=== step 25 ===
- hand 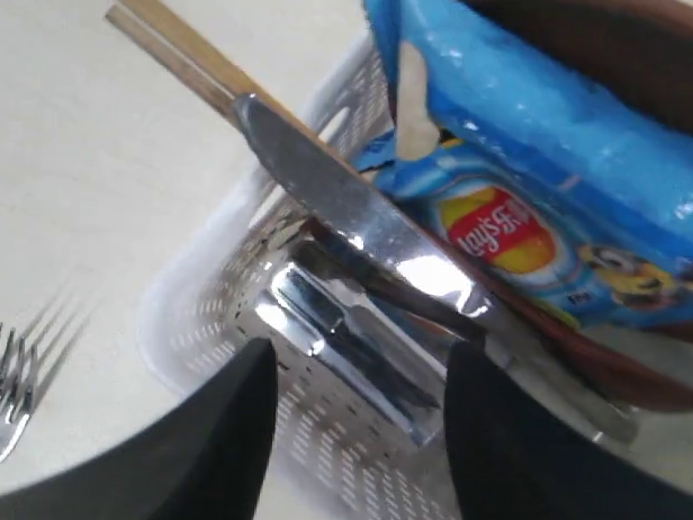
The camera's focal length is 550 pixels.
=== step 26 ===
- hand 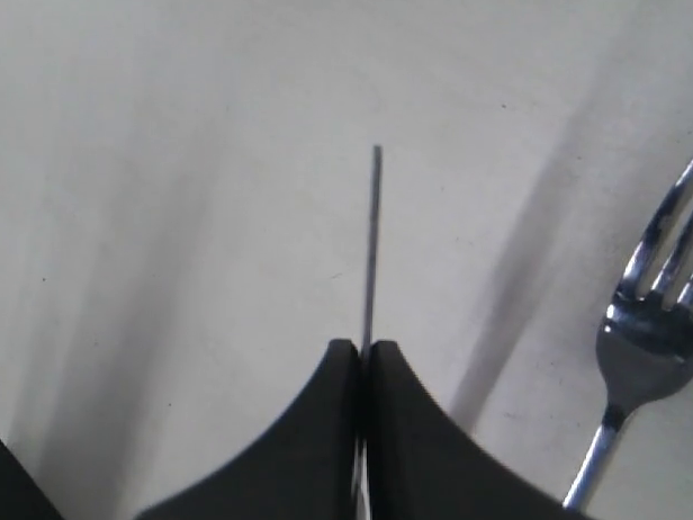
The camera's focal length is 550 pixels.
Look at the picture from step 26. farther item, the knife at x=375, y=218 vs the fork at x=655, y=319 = knife
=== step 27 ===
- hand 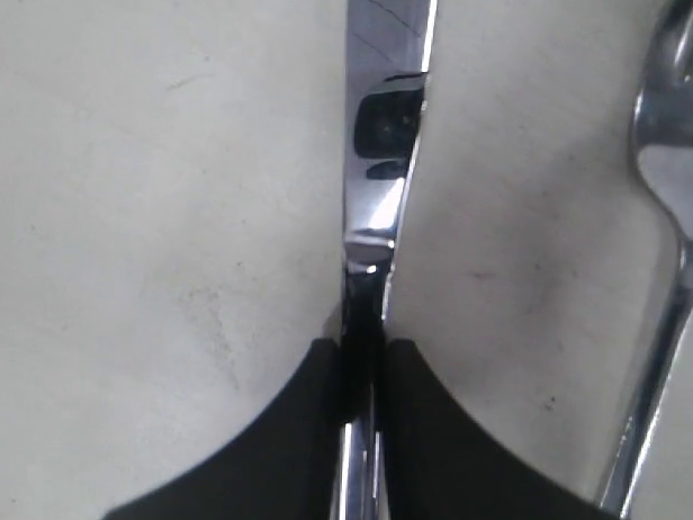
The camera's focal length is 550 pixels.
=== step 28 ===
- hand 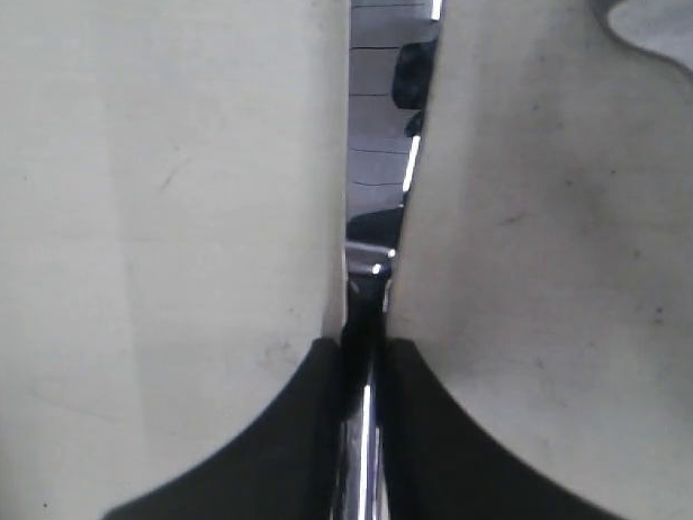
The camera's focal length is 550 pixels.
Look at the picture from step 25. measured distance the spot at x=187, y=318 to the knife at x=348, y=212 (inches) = 4.5
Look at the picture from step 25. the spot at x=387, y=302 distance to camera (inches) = 7.2
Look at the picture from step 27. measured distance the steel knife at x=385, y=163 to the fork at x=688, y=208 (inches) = 2.3
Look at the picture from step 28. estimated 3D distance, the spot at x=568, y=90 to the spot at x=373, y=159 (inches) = 1.5
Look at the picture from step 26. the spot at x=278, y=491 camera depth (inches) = 2.6
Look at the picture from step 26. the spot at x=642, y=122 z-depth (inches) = 5.7
